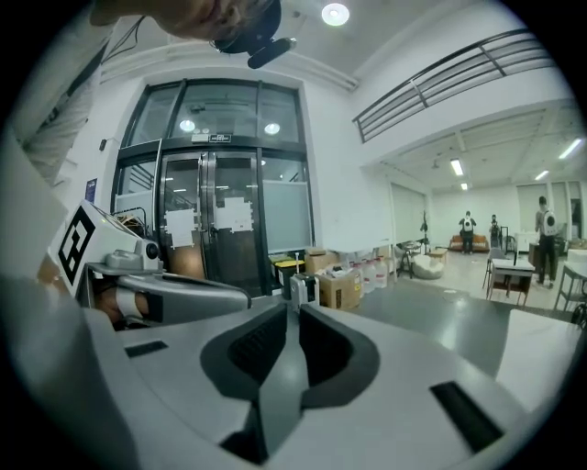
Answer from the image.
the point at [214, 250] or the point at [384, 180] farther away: The point at [384, 180]
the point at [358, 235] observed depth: 2.69 meters
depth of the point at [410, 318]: 1.17 meters
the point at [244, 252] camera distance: 2.14 meters
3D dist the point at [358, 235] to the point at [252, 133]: 2.86 meters
